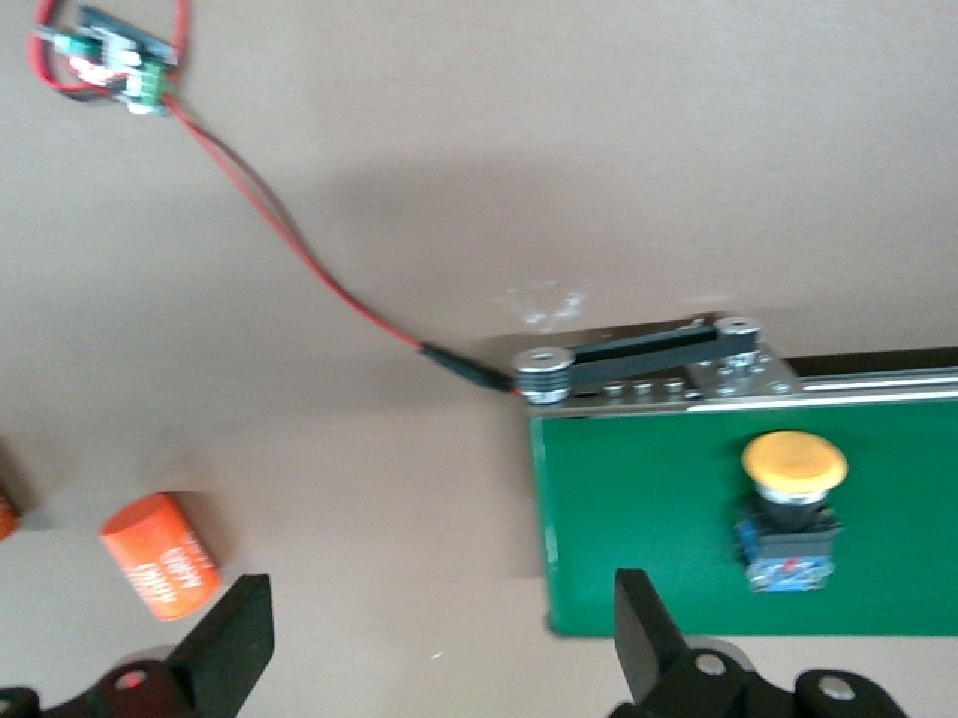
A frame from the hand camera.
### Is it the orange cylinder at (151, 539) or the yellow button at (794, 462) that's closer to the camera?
The yellow button.

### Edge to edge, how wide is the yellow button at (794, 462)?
Around 0.029 metres.

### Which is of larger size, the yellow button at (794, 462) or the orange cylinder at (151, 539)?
The orange cylinder.

